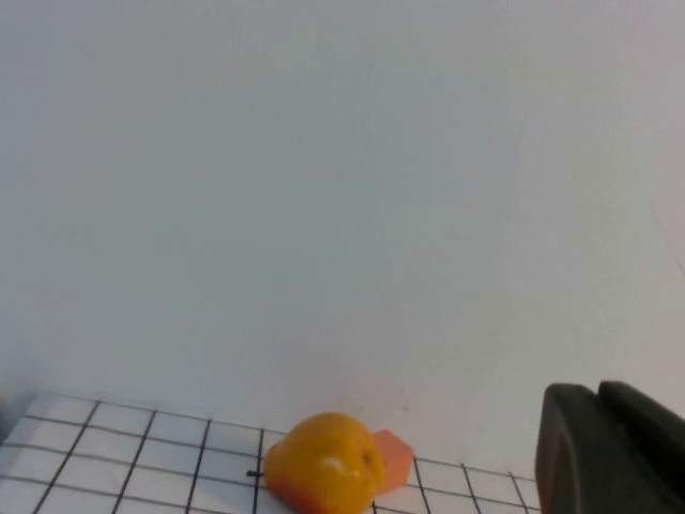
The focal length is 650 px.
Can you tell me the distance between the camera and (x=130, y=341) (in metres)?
0.566

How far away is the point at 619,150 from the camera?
1.725ft

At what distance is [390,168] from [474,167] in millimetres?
68

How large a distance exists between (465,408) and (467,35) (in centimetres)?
32.9

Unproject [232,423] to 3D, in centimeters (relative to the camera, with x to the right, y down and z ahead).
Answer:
(-10.3, 14.7, 59.9)

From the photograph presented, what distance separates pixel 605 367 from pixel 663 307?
74mm

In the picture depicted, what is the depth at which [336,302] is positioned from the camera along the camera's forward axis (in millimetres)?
563

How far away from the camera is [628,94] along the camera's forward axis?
1.670 ft

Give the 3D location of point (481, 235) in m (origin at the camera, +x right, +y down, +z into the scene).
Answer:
(0.114, -0.024, 0.546)

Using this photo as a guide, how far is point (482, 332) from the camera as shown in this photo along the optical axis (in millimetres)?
582

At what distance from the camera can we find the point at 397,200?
53.0 cm

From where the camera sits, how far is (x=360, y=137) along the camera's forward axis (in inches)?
20.02

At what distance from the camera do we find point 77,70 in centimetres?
48.0

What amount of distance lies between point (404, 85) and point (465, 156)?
0.076 meters

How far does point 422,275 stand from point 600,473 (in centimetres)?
47.6

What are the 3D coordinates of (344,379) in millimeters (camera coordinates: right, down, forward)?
(-1, 106, 591)

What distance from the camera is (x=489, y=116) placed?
508 millimetres

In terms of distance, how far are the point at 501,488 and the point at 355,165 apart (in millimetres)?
326
